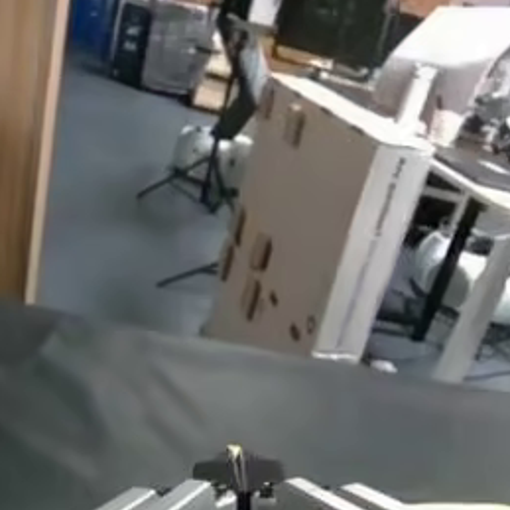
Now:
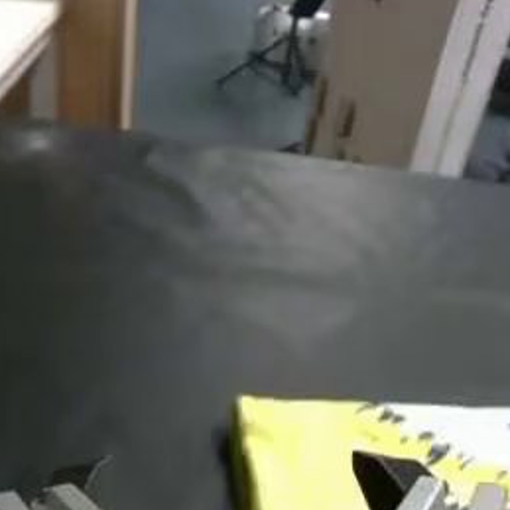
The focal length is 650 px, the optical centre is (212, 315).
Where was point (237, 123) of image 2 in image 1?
[155, 236]
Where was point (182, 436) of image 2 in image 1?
out of view
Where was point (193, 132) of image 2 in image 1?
[111, 244]
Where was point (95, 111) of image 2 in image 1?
[3, 241]
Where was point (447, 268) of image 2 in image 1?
[357, 472]
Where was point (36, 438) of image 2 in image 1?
out of view
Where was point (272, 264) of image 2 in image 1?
[170, 477]
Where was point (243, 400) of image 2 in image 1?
out of view
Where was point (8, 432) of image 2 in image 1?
out of view
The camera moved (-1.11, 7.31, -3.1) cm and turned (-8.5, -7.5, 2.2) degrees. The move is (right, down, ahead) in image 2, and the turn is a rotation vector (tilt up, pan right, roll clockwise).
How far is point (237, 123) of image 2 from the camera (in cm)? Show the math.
Match in image 1: (155, 236)
Lens distortion: small
With the camera's turn undone = (155, 236) rotated by (8.5, 7.5, -2.2) degrees = (235, 137)
Shift in y = 137 − 123 = 14 px
Pixels from centre = 137 − 315 = -178 px
Depth = (focal length × move down − pixels from centre × move ahead) / shift = (650 × 7.31 − (-178) × (-3.1)) / 14 = (4751.5 − 551.8) / 14 = 4199.7 / 14 = 300.0 cm
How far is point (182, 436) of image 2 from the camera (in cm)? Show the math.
Match in image 1: out of view, so can't triangulate
Depth by eye ≈ 29.8 cm
